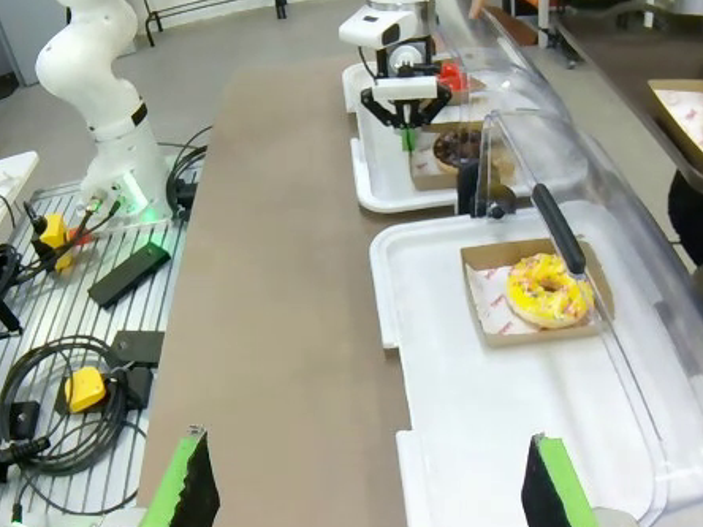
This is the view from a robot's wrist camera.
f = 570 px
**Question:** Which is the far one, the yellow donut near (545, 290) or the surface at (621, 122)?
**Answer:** The surface at (621, 122).

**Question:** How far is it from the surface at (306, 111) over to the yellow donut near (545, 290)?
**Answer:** 58.2cm or so.

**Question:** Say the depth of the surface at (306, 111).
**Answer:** I'd say 99.3cm.

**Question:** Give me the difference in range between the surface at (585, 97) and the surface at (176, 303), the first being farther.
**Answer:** The gap is 199.8cm.

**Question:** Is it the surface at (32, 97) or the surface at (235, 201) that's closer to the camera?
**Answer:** The surface at (235, 201), it seems.

